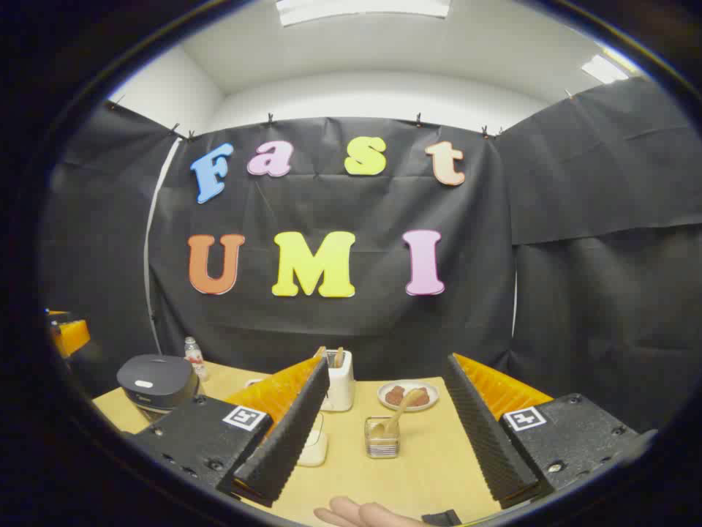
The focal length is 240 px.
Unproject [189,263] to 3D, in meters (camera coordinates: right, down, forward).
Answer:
(-0.801, -0.007, 0.960)

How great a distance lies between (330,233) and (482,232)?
2.329 feet

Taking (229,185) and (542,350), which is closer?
(542,350)

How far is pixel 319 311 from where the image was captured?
38.17 inches

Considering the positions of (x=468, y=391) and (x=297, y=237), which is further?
(x=297, y=237)

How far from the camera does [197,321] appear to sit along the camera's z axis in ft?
3.113

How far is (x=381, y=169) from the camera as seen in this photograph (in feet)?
3.495

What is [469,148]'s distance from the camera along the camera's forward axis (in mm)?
1077

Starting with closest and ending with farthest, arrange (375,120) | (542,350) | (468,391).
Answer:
(468,391), (542,350), (375,120)

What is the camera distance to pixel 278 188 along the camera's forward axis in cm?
104.2

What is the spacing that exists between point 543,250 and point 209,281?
1.515 meters

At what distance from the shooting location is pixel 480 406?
2.91 inches

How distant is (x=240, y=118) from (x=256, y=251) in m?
1.046

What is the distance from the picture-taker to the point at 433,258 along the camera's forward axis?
963 millimetres

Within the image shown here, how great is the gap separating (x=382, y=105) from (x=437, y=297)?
4.323ft

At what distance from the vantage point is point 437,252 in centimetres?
96.6

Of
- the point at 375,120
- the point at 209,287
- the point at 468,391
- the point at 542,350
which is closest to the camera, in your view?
the point at 468,391

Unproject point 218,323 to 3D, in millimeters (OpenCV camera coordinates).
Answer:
(-643, 310, 961)

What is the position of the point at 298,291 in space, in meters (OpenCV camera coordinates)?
(-0.227, 0.135, 0.992)

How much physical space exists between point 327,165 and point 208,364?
1.206 m

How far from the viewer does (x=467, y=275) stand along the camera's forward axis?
0.951m

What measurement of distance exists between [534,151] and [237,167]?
1.506 m

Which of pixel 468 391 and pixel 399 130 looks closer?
pixel 468 391
